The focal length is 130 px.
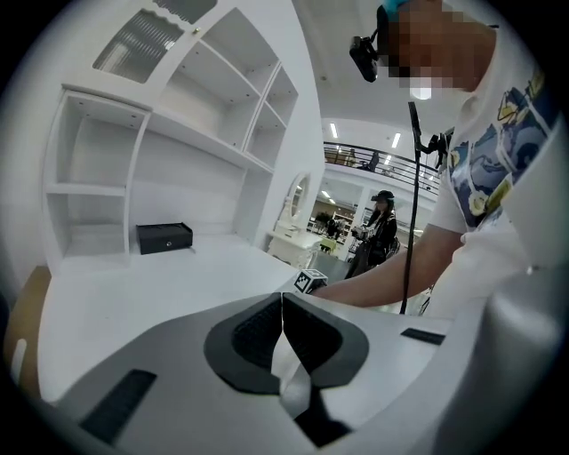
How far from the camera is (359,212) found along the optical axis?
3.481 meters

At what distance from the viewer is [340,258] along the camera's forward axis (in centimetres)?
385.7

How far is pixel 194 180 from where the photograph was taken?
2.056ft

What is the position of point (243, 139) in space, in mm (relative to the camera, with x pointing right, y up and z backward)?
(-187, 415, -545)

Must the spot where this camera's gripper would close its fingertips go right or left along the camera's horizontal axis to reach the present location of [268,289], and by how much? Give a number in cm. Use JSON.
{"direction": "left", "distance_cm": 6.4}

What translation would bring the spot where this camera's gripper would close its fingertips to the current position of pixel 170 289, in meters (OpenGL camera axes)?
(-0.351, -0.131, -0.205)

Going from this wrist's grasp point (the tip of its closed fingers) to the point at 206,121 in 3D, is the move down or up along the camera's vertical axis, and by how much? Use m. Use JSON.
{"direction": "up", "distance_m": 0.614}

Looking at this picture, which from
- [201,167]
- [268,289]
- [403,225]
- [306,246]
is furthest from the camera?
[403,225]

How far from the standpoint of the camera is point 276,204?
4.681 ft

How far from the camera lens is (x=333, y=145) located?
3.764 meters

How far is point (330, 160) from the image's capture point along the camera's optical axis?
3.906 m

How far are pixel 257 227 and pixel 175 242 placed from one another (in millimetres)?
499

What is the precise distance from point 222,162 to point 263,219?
454 mm

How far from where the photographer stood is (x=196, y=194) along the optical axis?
663 millimetres

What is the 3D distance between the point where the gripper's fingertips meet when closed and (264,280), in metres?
0.480

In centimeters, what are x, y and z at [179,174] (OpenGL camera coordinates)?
(-52.0, 27.1, -54.5)

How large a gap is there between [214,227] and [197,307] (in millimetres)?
630

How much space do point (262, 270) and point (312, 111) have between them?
6.101 feet

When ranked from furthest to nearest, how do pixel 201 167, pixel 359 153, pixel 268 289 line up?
1. pixel 359 153
2. pixel 201 167
3. pixel 268 289

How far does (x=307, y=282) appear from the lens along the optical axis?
0.375 meters

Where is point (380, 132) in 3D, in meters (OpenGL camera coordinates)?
(3.381, 3.323, -3.437)

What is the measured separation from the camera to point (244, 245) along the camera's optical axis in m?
0.862

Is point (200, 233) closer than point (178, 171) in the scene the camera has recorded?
No

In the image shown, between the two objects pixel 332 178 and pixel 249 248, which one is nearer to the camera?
pixel 249 248

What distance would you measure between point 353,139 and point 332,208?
2767 mm

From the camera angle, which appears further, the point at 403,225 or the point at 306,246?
the point at 403,225

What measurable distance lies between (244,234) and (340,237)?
149.22 inches
